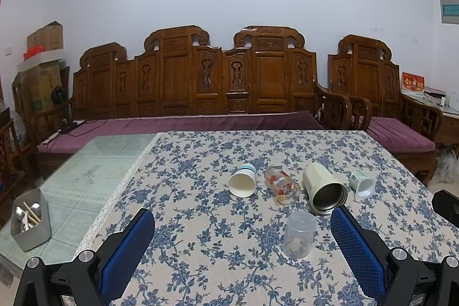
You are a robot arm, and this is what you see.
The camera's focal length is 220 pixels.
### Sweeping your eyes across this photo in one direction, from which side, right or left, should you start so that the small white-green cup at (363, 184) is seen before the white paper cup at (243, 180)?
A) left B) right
B

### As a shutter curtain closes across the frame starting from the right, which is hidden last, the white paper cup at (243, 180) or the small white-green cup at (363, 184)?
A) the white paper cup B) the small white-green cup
A

